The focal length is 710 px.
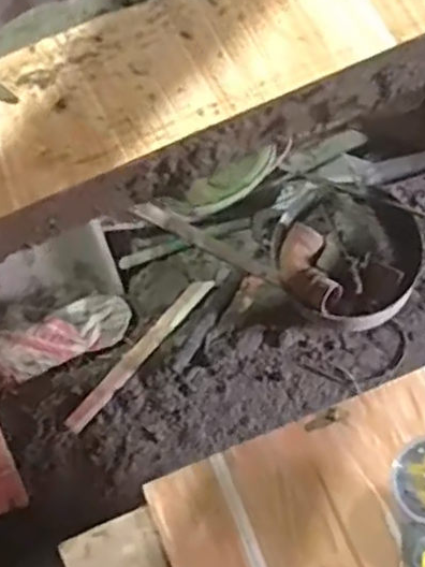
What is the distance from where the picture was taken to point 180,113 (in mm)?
499

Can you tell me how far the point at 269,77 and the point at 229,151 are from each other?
93 millimetres

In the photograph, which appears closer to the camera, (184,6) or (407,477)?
(184,6)

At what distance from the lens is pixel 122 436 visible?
140.3cm

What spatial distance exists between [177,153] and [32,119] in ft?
0.374

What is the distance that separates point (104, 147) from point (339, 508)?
66.5 centimetres

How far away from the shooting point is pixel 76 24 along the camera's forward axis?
1.742 feet

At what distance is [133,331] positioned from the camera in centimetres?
147.8

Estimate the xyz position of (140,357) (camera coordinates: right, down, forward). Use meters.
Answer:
(-0.143, 0.149, 1.437)

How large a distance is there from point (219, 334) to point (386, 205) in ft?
1.391

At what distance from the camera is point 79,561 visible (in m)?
0.968

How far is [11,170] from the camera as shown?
0.493 m

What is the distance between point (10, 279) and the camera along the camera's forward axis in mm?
1507

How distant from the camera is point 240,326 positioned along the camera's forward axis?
1.477 m

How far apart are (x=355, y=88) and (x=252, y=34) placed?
10.1cm

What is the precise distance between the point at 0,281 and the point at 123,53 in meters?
1.065

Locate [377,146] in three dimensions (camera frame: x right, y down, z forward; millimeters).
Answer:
(367, -302, 1566)

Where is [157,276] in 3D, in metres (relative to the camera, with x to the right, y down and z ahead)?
(-0.117, -0.013, 1.554)

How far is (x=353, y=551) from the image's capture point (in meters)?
0.944
